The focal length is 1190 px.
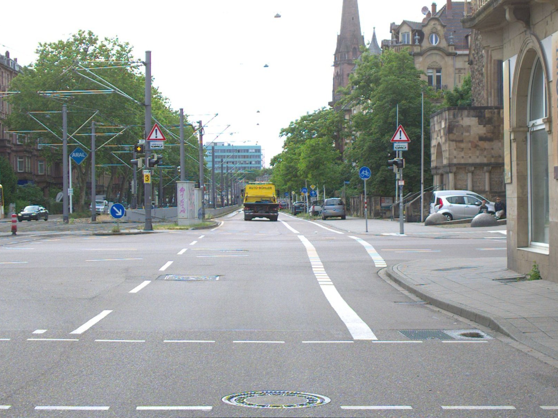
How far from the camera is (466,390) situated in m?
9.21

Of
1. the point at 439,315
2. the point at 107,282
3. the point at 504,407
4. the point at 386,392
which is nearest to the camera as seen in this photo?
the point at 504,407

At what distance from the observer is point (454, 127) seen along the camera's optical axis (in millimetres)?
73782

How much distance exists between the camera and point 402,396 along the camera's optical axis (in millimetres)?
8848

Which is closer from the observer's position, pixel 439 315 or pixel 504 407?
pixel 504 407

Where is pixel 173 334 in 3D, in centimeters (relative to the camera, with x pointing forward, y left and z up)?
(1297, 115, -136)

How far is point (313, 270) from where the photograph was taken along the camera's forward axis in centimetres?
2501

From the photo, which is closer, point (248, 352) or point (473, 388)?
point (473, 388)

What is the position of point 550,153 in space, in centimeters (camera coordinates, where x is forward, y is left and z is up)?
(2099, -476, 96)

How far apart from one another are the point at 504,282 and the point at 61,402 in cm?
1246

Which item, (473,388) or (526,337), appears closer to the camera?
(473,388)

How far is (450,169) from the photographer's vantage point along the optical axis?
3040 inches

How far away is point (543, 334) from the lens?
508 inches

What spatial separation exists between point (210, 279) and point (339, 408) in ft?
46.3

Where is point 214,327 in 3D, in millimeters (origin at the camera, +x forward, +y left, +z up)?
(13751, 741, -1355)

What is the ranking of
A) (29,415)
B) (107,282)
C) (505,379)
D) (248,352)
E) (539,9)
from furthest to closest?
(107,282) > (539,9) > (248,352) > (505,379) > (29,415)

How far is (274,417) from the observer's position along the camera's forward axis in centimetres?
797

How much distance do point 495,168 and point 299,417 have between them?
215 feet

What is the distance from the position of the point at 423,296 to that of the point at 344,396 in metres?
10.7

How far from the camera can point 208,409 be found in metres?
8.29

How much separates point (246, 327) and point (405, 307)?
394 centimetres

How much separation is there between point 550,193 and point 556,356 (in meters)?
10.1

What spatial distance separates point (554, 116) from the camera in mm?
19789
